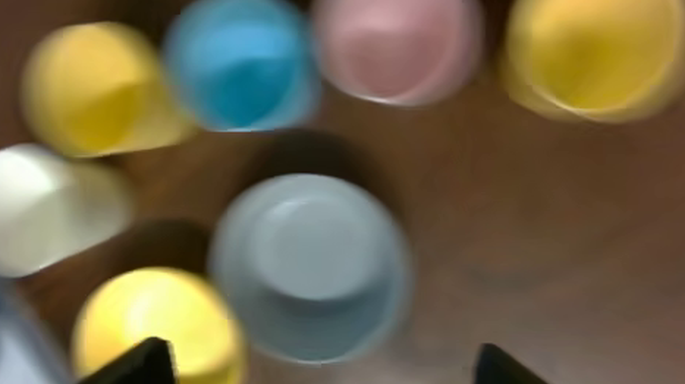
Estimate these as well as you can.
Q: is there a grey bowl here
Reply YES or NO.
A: YES
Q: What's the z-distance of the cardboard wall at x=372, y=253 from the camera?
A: Not visible
